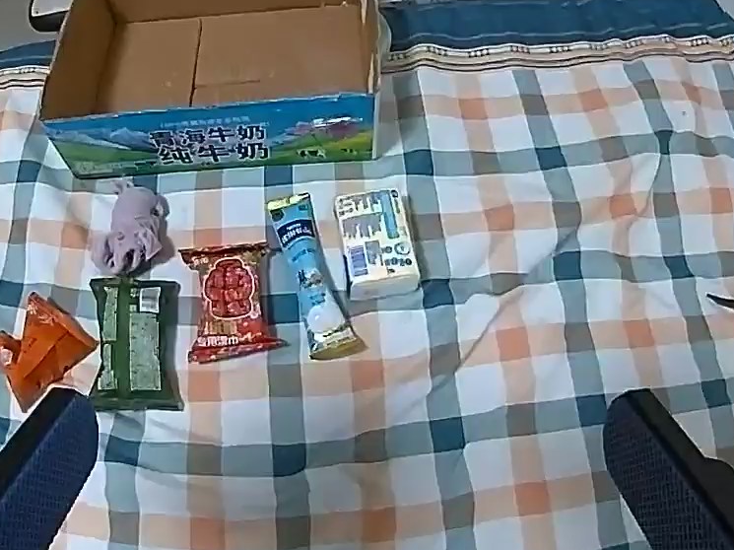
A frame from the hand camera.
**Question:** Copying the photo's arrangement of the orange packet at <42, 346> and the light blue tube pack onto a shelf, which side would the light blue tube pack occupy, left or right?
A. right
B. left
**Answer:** A

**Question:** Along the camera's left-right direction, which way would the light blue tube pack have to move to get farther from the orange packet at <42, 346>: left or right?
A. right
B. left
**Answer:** A

